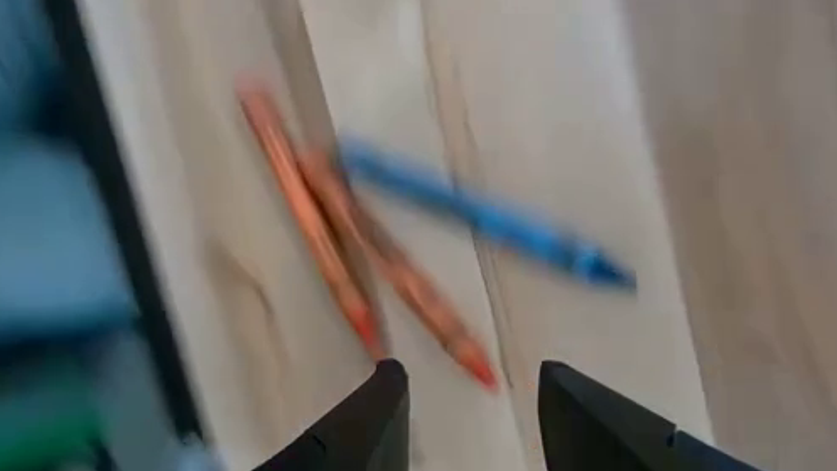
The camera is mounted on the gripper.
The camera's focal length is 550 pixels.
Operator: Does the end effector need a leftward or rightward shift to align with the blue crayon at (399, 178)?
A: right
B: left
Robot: B
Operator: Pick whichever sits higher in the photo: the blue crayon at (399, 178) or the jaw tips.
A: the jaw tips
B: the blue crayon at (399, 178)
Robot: B
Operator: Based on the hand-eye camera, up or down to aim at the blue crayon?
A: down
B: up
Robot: B
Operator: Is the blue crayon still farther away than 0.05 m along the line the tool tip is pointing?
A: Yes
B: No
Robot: A
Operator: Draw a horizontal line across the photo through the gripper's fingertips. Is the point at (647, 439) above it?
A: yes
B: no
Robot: B
